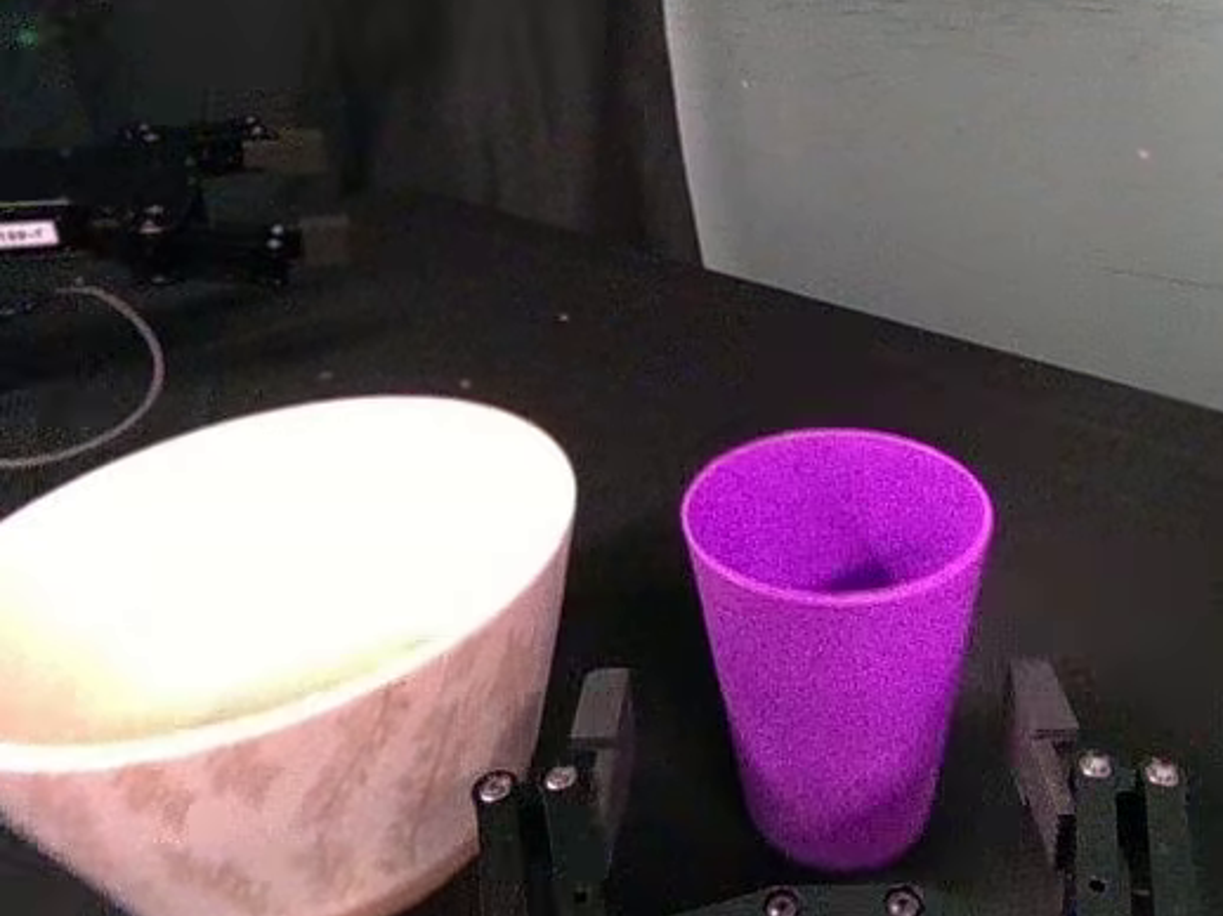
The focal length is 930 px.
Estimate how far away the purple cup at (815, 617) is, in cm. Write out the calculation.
Actual span ≈ 9.8 cm
Opposite edges: (767, 838), (856, 430)
Span in the image = √((856 − 767)² + (838 − 430)²) = 418 px
Distance from the camera = focal length × actual span ÷ span in the image = 930 × 9.8 ÷ 418 = 21.8 cm
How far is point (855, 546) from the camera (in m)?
0.231
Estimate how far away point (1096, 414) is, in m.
0.395
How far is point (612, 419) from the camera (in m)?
0.422
